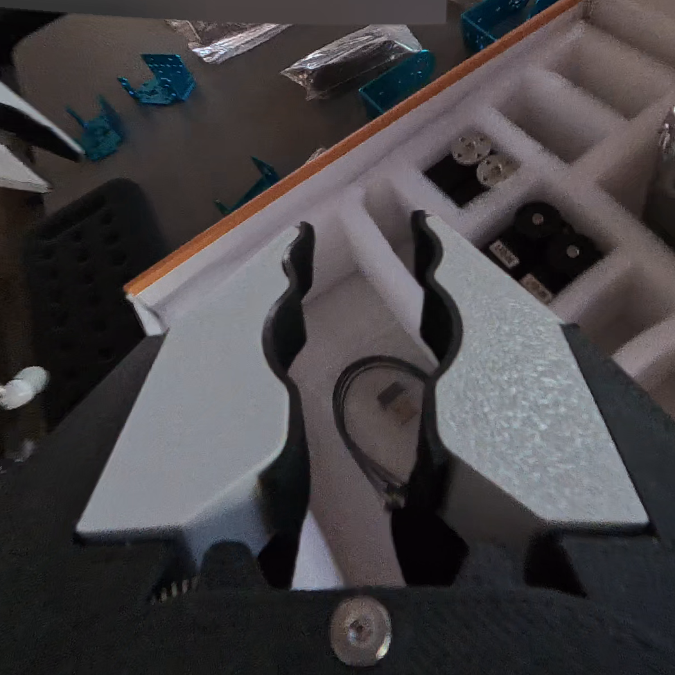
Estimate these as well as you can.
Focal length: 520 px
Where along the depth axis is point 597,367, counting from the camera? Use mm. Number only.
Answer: 85
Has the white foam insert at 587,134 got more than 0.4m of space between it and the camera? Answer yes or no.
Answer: No
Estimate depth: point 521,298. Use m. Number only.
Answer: 0.100
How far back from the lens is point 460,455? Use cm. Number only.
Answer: 7.3
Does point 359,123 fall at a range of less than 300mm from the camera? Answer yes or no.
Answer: No
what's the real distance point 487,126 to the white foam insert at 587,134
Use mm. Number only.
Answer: 49
